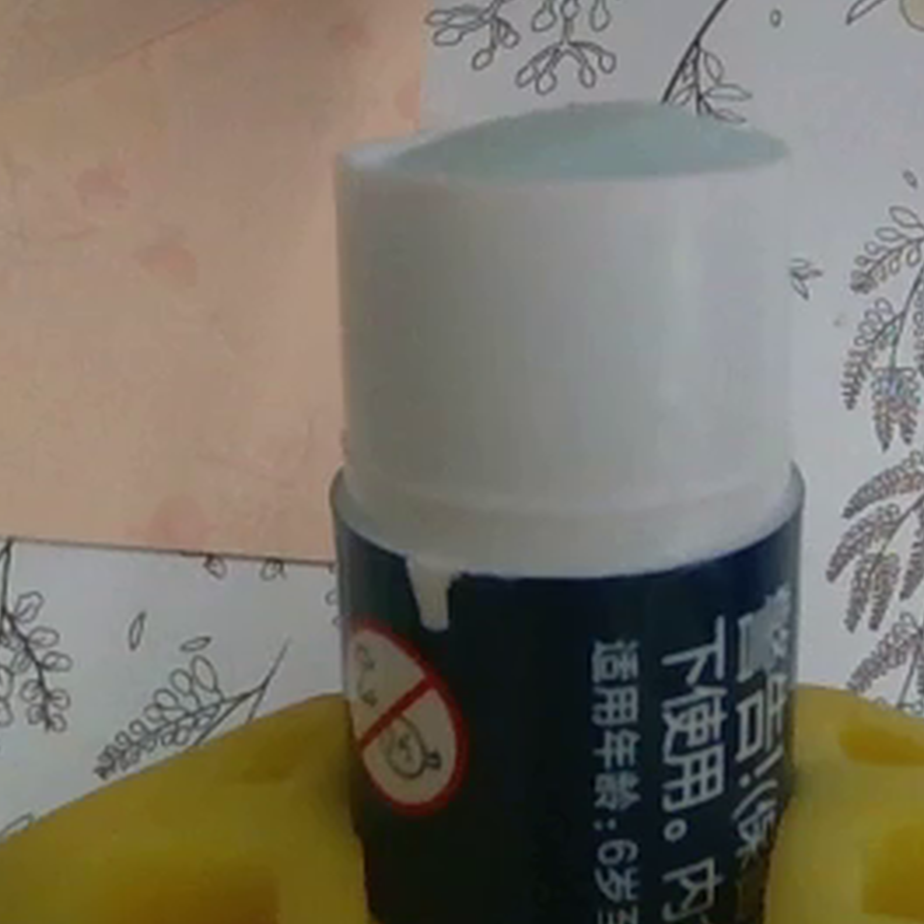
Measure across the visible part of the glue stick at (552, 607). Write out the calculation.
True span ~ 2.3 cm
Opposite edges: (341, 607), (792, 607)
Span in the image = 792 - 341 = 451 px
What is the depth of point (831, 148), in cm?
21.6
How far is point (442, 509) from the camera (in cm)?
6.4
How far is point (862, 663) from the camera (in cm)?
19.0
